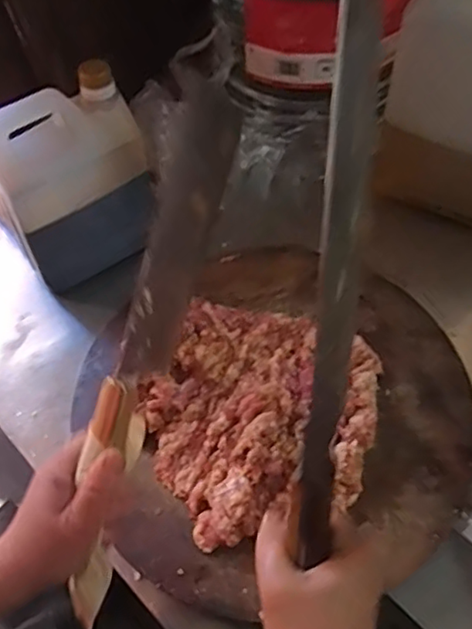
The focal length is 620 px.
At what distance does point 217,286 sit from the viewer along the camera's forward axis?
2.276 feet

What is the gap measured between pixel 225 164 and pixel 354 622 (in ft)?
0.901

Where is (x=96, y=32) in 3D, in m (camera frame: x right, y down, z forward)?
(-0.159, -0.314, 0.742)

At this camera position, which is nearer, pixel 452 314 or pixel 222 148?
pixel 222 148

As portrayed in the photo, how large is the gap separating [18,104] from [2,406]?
31.6 cm

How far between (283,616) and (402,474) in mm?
282

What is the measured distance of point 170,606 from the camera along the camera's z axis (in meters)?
0.552

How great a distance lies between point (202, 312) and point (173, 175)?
28.8 cm

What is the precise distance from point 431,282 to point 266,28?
0.346m

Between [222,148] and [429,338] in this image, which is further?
[429,338]

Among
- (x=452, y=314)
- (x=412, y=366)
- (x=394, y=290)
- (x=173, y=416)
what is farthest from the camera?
(x=452, y=314)

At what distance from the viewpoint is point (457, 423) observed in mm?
591

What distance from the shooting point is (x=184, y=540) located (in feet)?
1.718

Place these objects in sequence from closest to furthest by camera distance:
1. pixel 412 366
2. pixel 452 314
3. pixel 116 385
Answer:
1. pixel 116 385
2. pixel 412 366
3. pixel 452 314

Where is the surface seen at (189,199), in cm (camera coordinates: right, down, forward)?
(-2.8, -6.5, 37.4)

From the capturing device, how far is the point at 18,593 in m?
0.361

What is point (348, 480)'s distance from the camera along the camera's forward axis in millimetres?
526

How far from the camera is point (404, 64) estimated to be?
0.725 m

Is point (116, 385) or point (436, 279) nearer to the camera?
point (116, 385)

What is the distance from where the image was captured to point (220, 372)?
0.598m

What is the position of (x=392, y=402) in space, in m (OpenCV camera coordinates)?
(0.152, 0.088, 0.598)

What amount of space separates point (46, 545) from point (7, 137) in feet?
1.433

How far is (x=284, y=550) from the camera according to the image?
0.324m
